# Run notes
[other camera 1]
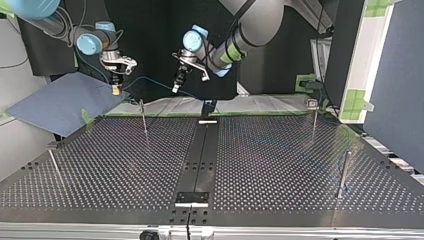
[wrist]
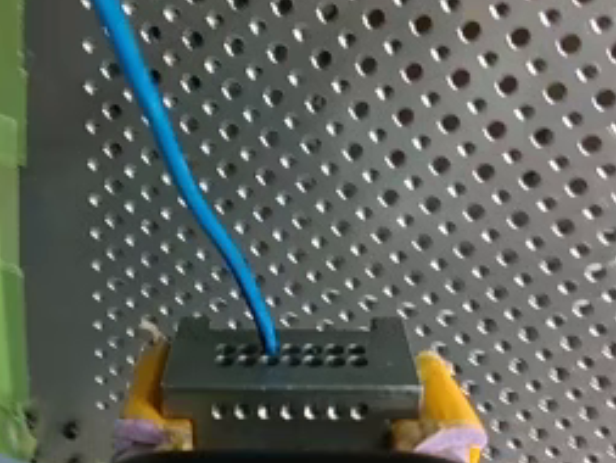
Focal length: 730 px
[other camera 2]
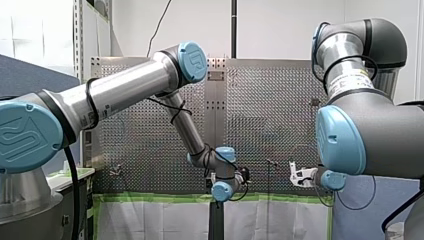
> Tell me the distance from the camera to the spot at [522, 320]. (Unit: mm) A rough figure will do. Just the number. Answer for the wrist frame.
361
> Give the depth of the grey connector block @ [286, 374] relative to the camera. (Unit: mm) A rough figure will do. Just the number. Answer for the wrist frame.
123
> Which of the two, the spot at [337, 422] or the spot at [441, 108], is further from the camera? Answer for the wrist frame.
spot at [441, 108]
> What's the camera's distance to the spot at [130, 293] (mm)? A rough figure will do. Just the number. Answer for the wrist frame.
400
